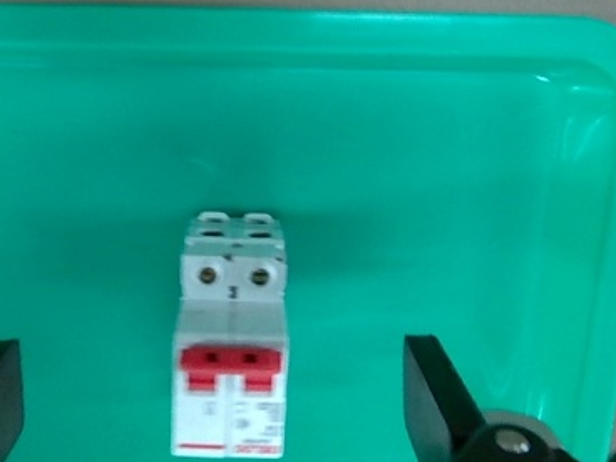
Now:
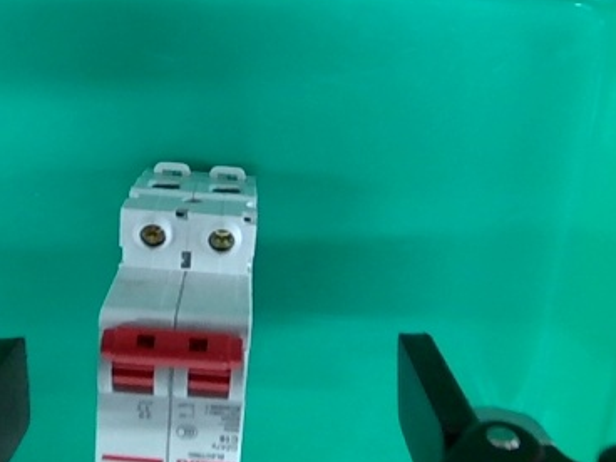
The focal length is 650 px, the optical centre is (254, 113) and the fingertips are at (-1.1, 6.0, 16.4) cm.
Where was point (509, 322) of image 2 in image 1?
[496, 324]
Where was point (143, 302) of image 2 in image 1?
[205, 327]
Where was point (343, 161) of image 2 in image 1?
[352, 203]
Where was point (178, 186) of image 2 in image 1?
[221, 233]
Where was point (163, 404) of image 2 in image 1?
[223, 403]
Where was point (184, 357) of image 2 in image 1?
[239, 368]
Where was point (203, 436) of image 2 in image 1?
[254, 426]
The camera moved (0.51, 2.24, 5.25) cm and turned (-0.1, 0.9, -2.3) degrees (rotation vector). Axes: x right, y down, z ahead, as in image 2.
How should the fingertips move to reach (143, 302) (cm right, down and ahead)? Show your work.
Match in image 1: (205, 327)
Lens distortion: small
Corrected for the turn = (205, 327) rotated by (0.1, -0.9, 2.3) degrees = (186, 324)
Parallax in x = 186 − 143 = 43 px
Pixels from centre = 186 − 254 = -68 px
Depth = (focal length × move right − pixels from centre × move ahead) ÷ parallax = (650 × 0.51 − (-68) × 5.25) ÷ 43 = (331.5 − (-357)) ÷ 43 = 688.5 ÷ 43 = 16.0 cm
Right of the camera = (x − centre x) × depth ÷ focal length = (143 − 254) × 16.0 ÷ 650 = -2.7 cm
Down from the camera = (y − centre y) × depth ÷ focal length = (302 − 113) × 16.0 ÷ 650 = 4.7 cm
Offset = (right, down, depth) − fingertips = (-2.7, 4.7, 16.0) − (-1.1, 6.0, 16.4) = (-1.6, -1.3, -0.4) cm
Between the fingers? maybe
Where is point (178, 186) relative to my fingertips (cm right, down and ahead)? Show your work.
Match in image 1: (221, 233)
Lens distortion: small
Corrected for the turn = (221, 233) rotated by (0.1, -0.9, 2.3) degrees = (206, 230)
Parallax in y = 230 − 186 = 44 px
Pixels from centre = 230 − 113 = 117 px
Depth = (focal length × move down − pixels from centre × move ahead) ÷ parallax = (650 × 2.24 − 117 × 5.25) ÷ 44 = (1456 − 614.25) ÷ 44 = 841.75 ÷ 44 = 19.1 cm
Right of the camera = (x − centre x) × depth ÷ focal length = (178 − 254) × 19.1 ÷ 650 = -2.2 cm
Down from the camera = (y − centre y) × depth ÷ focal length = (186 − 113) × 19.1 ÷ 650 = 2.1 cm
Offset = (right, down, depth) − fingertips = (-2.2, 2.1, 19.1) − (-1.1, 6.0, 16.4) = (-1.1, -3.9, 2.7) cm
Between the fingers? no
